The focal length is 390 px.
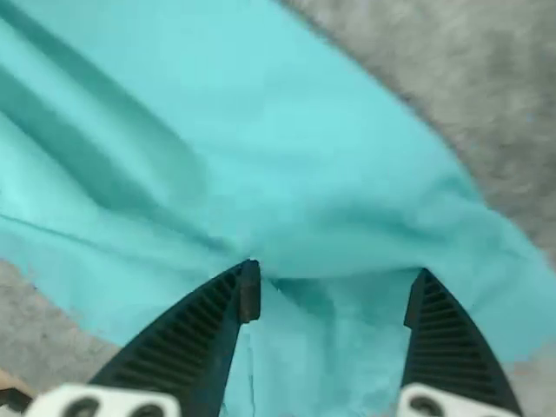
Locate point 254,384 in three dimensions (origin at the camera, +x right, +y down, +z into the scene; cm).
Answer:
(-1.4, 7.5, 16.9)

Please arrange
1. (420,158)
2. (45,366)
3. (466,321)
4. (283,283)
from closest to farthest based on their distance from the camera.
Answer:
(466,321) → (420,158) → (283,283) → (45,366)

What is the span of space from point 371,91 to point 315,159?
30 millimetres

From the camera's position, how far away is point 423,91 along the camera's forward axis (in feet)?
0.45

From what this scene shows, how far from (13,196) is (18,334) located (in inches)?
2.97

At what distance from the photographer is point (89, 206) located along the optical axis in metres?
0.14

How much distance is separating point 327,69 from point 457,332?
0.09m

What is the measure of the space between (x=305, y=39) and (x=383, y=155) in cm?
4.6

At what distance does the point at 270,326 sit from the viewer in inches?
6.27

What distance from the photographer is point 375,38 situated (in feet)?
0.43

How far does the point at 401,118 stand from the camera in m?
0.13

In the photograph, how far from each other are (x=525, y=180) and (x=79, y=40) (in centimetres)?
16.8

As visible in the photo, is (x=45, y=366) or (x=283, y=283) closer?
(x=283, y=283)

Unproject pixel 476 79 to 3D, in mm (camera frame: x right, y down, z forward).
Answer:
(66, -45, 137)

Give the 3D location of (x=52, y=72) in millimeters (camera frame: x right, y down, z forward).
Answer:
(-79, -46, 133)

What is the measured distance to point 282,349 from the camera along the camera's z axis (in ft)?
0.54

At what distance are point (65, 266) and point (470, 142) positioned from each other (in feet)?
0.53

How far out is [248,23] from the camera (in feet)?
0.42

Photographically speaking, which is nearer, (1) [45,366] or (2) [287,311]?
(2) [287,311]

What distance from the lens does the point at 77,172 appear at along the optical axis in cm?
14.0

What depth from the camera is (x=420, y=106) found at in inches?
5.49

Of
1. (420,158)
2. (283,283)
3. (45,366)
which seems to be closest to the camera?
(420,158)

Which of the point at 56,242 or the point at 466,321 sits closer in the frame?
the point at 466,321
